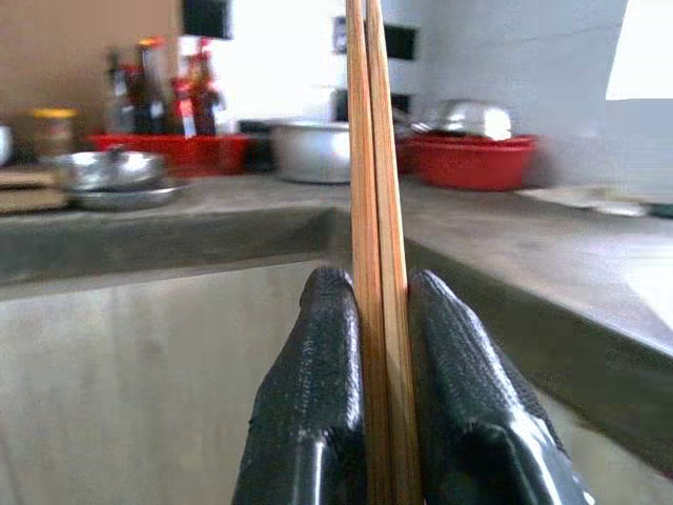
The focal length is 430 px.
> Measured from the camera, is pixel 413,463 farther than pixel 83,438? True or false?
False
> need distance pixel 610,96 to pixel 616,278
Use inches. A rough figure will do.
23 inches
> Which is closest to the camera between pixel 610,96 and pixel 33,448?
Pixel 33,448
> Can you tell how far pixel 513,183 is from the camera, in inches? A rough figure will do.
34 inches
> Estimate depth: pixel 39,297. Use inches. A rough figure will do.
20 inches
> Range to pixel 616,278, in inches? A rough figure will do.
15 inches
